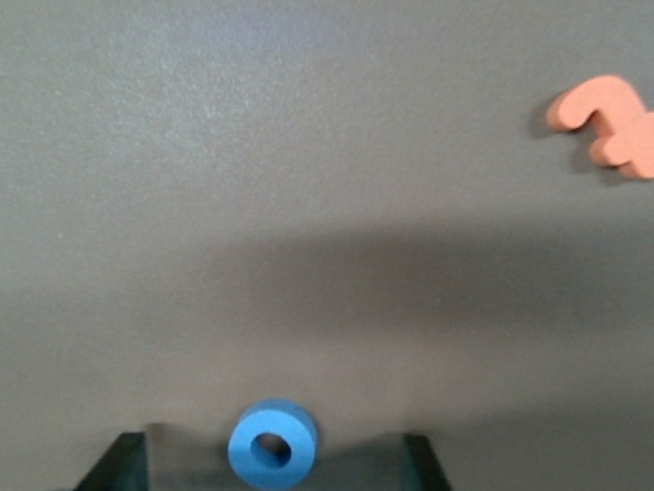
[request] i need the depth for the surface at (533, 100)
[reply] Approximately 138 millimeters.
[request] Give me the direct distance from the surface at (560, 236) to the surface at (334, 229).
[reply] Approximately 61 millimeters.
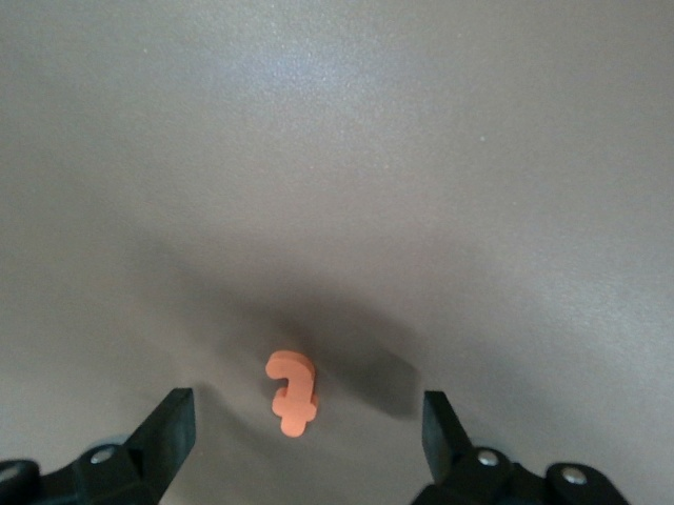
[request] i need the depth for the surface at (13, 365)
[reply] Approximately 158 millimeters.
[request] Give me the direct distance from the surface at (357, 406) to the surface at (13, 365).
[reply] Approximately 136 millimeters.
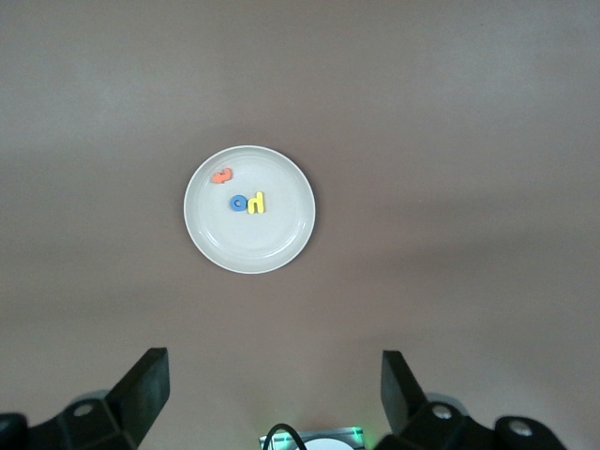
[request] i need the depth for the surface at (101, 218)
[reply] Approximately 571 millimeters.
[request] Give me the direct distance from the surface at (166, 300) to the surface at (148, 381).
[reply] Approximately 514 millimeters.
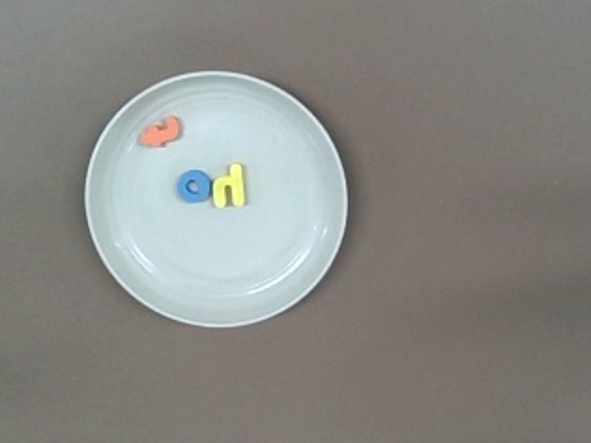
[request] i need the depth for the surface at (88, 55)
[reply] Approximately 551 millimeters.
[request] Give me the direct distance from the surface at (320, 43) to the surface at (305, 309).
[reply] Approximately 213 millimeters.
